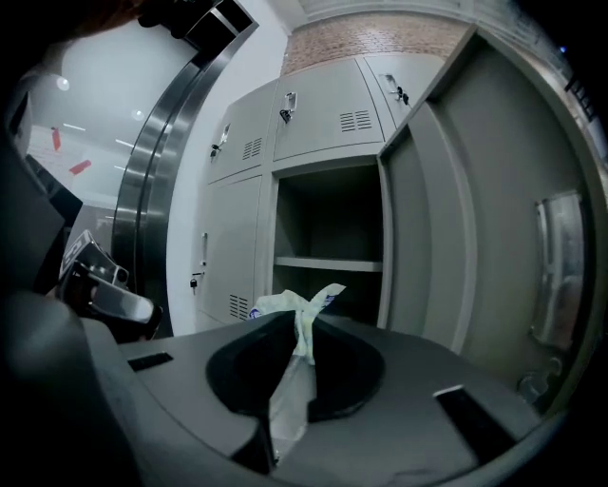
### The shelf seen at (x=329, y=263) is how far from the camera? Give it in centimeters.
31.6 centimeters

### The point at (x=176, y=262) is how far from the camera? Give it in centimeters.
40.6 centimeters

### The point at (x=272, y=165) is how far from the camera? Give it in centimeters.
33.7 centimeters

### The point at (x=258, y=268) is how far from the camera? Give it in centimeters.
32.7 centimeters

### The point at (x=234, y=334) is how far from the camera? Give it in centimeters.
6.3 centimeters

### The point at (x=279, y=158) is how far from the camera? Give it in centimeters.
32.9 centimeters

